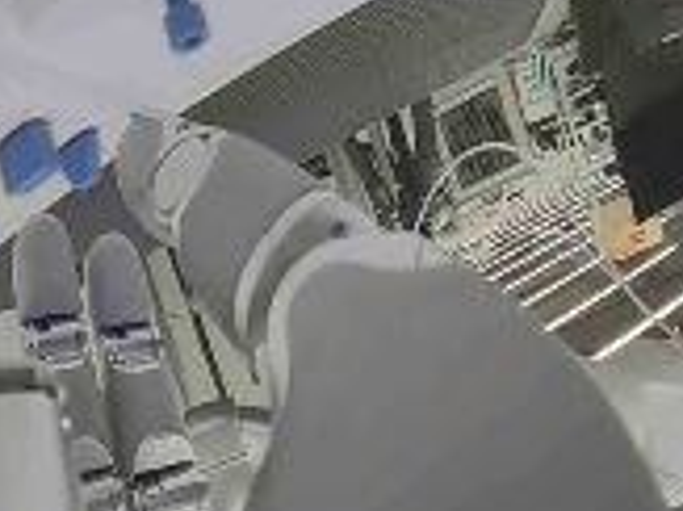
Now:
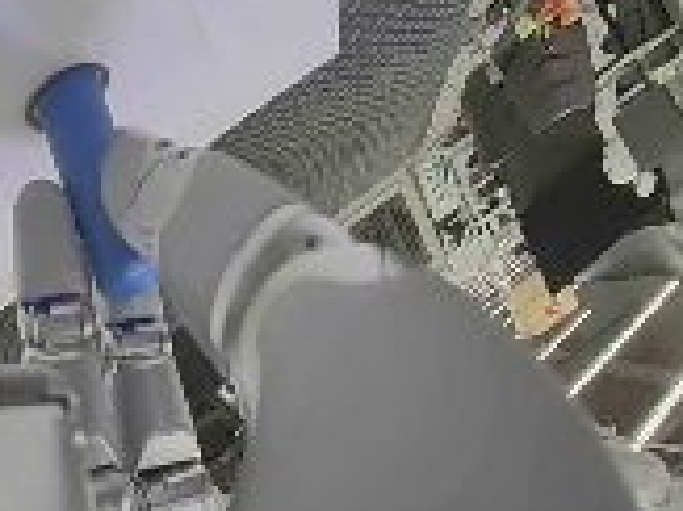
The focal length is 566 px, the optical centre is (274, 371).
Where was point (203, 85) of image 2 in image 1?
out of view
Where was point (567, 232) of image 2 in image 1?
[661, 161]
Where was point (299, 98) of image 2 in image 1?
out of view
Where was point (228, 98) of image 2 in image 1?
out of view
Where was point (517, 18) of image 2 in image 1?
out of view
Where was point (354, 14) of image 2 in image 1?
out of view
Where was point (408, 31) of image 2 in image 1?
out of view
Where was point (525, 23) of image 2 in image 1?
out of view
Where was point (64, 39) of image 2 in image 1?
out of view
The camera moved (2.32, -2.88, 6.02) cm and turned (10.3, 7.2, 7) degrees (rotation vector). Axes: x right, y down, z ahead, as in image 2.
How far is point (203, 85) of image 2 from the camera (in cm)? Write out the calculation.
In image 1: out of view, so can't triangulate
Estimated depth: about 17.3 cm
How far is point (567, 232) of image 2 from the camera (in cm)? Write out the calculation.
In image 1: (661, 161)
Lens distortion: too large to triangulate
Estimated depth: about 268.3 cm
